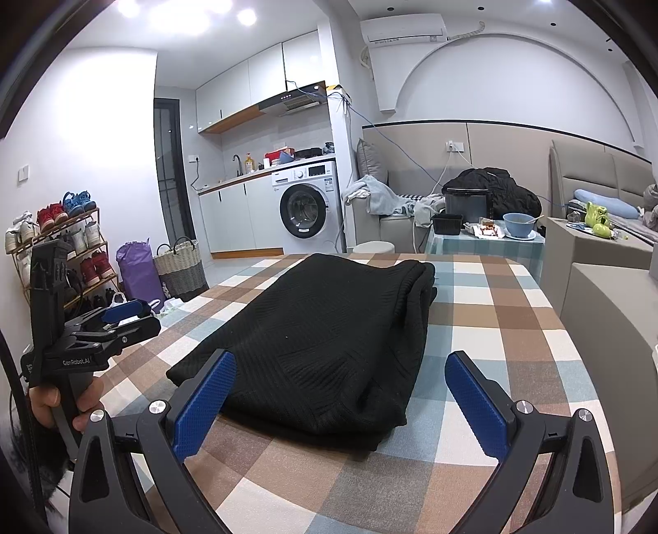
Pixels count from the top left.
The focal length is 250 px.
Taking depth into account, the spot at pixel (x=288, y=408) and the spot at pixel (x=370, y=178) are two hundred fifteen centimetres apart.
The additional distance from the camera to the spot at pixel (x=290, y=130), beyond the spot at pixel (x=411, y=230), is eighty-eight centimetres.
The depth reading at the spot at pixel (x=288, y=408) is twenty-one centimetres.
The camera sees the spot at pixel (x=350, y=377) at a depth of twenty-four centimetres.
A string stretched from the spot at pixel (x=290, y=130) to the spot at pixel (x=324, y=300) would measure three hundred twenty centimetres.
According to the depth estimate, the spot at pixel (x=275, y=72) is two hundred nine centimetres from the camera.
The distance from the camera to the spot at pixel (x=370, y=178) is two hundred seven centimetres.
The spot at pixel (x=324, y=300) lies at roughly forty-three centimetres from the camera.
